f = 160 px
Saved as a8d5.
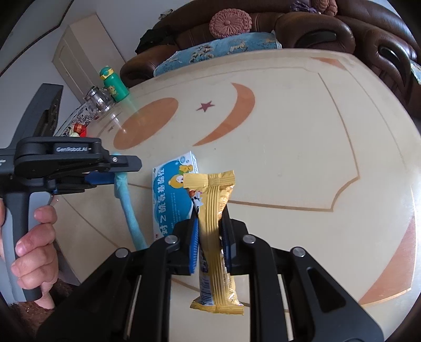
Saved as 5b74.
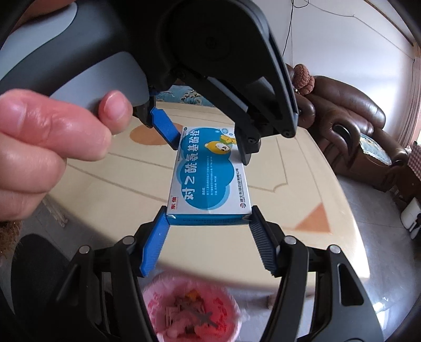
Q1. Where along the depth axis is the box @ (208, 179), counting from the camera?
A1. 12.8 centimeters

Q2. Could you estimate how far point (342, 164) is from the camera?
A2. 116.9 centimeters

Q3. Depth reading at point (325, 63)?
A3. 131.2 centimeters

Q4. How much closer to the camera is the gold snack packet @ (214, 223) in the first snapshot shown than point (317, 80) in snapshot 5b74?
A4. 128.8 centimeters

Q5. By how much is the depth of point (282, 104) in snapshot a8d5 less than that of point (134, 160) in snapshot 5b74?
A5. 15.7 centimeters

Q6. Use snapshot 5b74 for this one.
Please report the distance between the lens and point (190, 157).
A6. 14.5 centimeters

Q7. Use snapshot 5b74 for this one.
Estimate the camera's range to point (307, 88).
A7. 140.0 centimeters

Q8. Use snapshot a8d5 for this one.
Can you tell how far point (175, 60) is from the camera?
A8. 98.6 centimeters

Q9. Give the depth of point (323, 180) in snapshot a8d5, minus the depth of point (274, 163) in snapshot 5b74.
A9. -29.9 centimeters

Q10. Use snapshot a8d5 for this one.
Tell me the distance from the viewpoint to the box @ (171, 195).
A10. 17.4 centimeters

